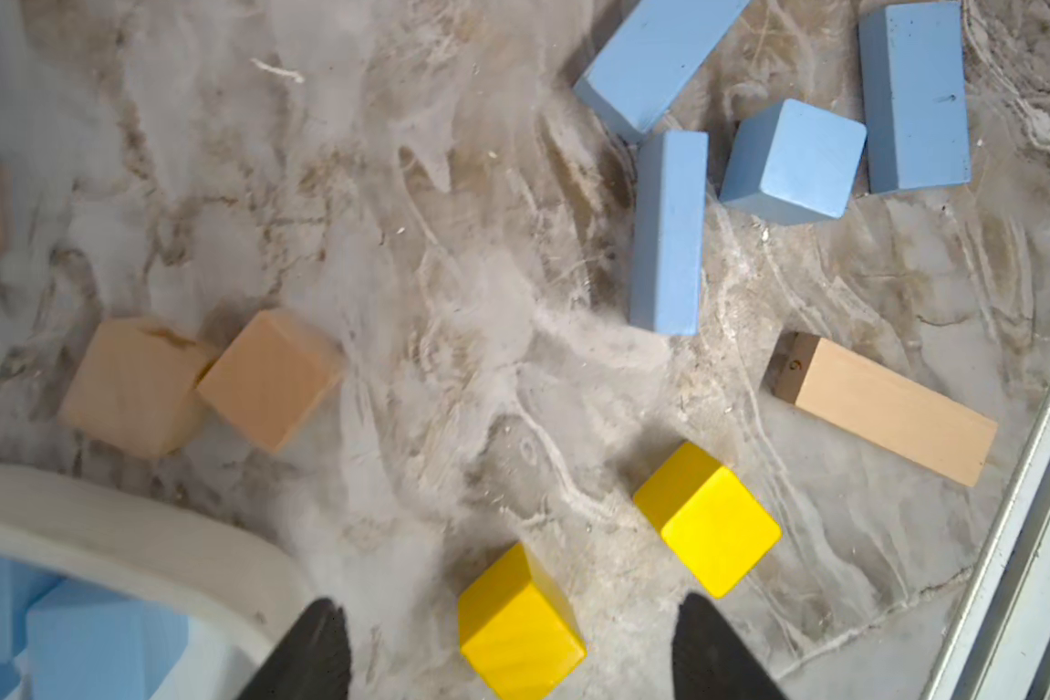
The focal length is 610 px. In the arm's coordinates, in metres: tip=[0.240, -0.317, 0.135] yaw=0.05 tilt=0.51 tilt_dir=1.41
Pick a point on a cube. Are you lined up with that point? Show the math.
Cube: pixel (520, 639)
Where the gripper would land: (474, 440)
Offset right in the image ~ 0.012 m
Offset up in the image ~ -0.051 m
Image right, in the arm's axes = (cos(yaw), sin(yaw)) = (cos(0.05), sin(0.05)) = (0.999, 0.050)
Image up, in the arm's axes = (-sin(yaw), cos(yaw)) = (-0.050, 0.999)
Move = offset right * image right + offset up * image up = 0.012 * (0.999, 0.050) + (-0.051) * (-0.050, 0.999) = (0.015, -0.050) m
New position = tip + move = (0.240, -0.317) + (0.015, -0.050) = (0.255, -0.367) m
Length of the move = sqrt(0.015**2 + (-0.050)**2) = 0.052 m
Lined up (within 0.02 m)? 0.052 >= 0.02, so no
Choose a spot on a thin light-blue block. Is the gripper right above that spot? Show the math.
Thin light-blue block: pixel (672, 31)
Where the gripper would land: (474, 440)
Offset right in the image ~ 0.066 m
Offset up in the image ~ 0.131 m
Image right, in the arm's axes = (cos(yaw), sin(yaw)) = (cos(0.05), sin(0.05)) = (0.999, 0.050)
Image up, in the arm's axes = (-sin(yaw), cos(yaw)) = (-0.050, 0.999)
Move = offset right * image right + offset up * image up = 0.066 * (0.999, 0.050) + 0.131 * (-0.050, 0.999) = (0.059, 0.134) m
New position = tip + move = (0.240, -0.317) + (0.059, 0.134) = (0.299, -0.183) m
Length of the move = sqrt(0.059**2 + 0.134**2) = 0.146 m
Lined up (within 0.02 m)? 0.146 >= 0.02, so no
